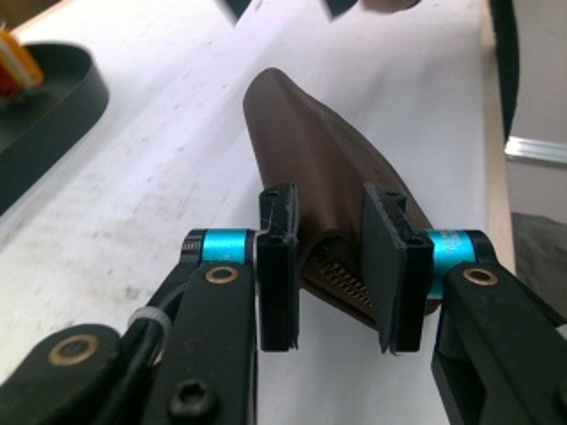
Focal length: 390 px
distance point (376, 344) to the pouch seen at (310, 151) - 8.5 cm
distance point (222, 349) to point (511, 84) - 32.9 cm
distance point (312, 386) to point (149, 353) - 10.5 cm
distance point (71, 255) to point (181, 71) - 19.4 cm
distance camera to the pouch seen at (310, 151) - 13.5 cm
